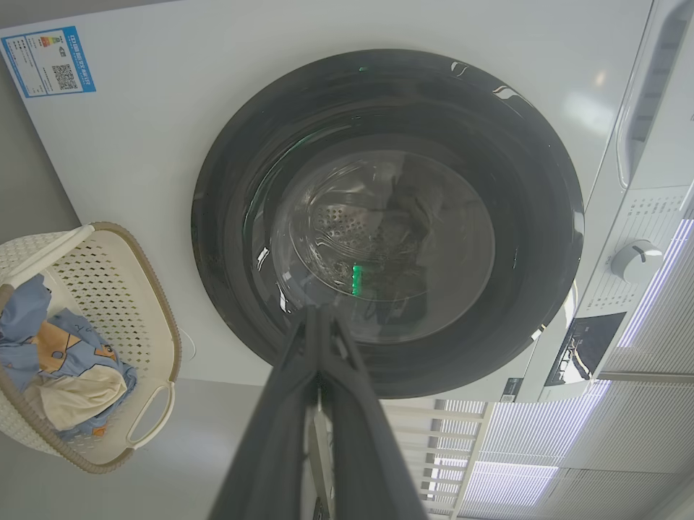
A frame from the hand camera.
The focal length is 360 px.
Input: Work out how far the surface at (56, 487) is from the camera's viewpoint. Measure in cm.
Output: 49.4 centimetres.
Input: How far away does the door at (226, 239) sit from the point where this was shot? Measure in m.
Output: 0.435 metres.
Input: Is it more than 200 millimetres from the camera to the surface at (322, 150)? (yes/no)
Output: Yes.
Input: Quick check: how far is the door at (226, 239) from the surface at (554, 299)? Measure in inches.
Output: 15.6 inches.
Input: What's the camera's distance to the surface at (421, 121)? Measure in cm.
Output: 35.4 centimetres.
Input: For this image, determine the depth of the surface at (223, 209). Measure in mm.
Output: 409 millimetres.
